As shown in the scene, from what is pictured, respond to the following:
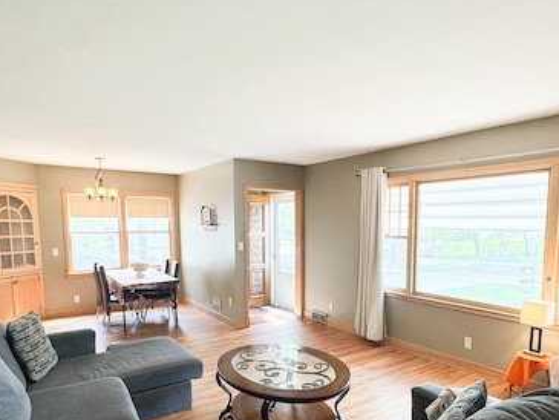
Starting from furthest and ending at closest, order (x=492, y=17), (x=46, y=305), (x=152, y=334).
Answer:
(x=46, y=305) > (x=152, y=334) > (x=492, y=17)

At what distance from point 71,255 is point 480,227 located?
6135 millimetres

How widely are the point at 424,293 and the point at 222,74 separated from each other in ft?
10.1

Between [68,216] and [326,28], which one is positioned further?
[68,216]

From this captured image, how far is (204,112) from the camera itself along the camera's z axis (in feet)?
11.0

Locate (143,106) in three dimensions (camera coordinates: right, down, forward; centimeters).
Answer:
(-102, -76, 327)

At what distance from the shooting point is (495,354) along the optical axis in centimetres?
323

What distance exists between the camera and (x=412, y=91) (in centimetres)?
265

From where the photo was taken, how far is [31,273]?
245 inches

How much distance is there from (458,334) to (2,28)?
4.06 m

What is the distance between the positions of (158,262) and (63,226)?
153cm

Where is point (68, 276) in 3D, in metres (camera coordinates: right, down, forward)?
(-3.34, 1.15, 6.55)

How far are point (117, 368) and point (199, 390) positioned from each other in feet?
2.91

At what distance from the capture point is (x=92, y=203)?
6.77m

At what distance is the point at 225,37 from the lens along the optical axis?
208 cm

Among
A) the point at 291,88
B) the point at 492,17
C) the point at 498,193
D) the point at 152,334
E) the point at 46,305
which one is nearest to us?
the point at 492,17

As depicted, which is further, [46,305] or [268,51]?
[46,305]

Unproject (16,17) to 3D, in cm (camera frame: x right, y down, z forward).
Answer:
(-115, -83, 202)

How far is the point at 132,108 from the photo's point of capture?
332 cm

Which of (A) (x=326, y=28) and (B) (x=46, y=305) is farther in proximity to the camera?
(B) (x=46, y=305)

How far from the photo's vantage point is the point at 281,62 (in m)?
2.31

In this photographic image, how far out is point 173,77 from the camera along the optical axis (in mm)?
2633

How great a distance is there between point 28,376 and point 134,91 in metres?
1.99
